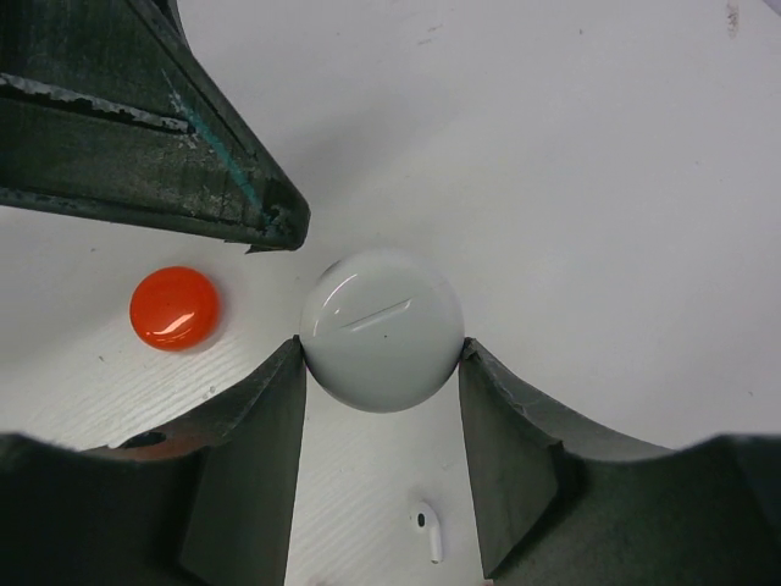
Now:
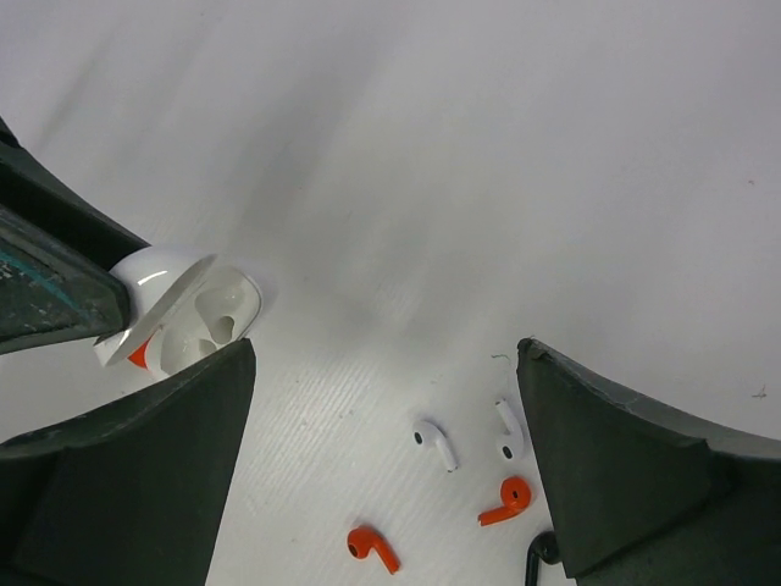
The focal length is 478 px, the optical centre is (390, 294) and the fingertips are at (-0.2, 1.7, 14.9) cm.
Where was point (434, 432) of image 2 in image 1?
[433, 518]
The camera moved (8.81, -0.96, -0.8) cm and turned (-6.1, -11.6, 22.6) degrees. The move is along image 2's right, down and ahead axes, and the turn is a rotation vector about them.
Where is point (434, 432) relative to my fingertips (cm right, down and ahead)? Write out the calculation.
In image 1: (433, 518)
Lens distortion: small
Corrected for the turn = (433, 518) rotated by (6.1, 11.6, -22.6) degrees = (603, 418)
Shift in x = 603 - 434 = 169 px
Pixels from centre = 603 - 390 = 213 px
Depth = (focal length * move right - pixels from centre * move ahead) / shift = (478 * 8.81 - 213 * (-0.8)) / 169 = (4211.18 - (-170.4)) / 169 = 4381.58 / 169 = 25.9 cm
Right of the camera = (x - centre x) * depth / focal length = (434 - 390) * 25.9 / 478 = 2.4 cm
Down from the camera = (y - centre y) * depth / focal length = (432 - 294) * 25.9 / 478 = 7.5 cm
Offset = (right, down, depth) - fingertips = (2.4, 7.5, 25.9) - (-0.2, 1.7, 14.9) = (2.6, 5.8, 11.0) cm
Would closing now pinch that exact spot? no
